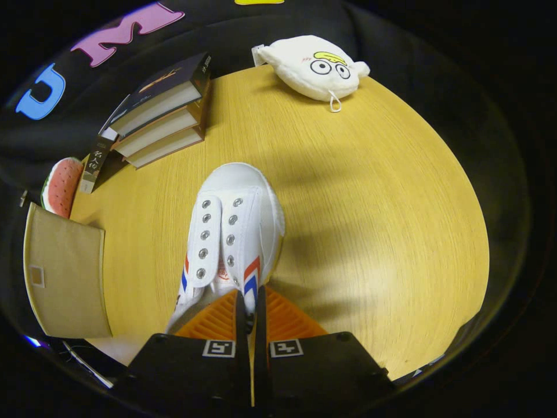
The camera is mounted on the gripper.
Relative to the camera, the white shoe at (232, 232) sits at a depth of 14.4 centimeters.
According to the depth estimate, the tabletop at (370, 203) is 18.7 centimeters from the camera.
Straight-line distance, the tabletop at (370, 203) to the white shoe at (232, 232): 14.4 centimeters.
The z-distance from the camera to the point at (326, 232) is 18.7 centimeters.
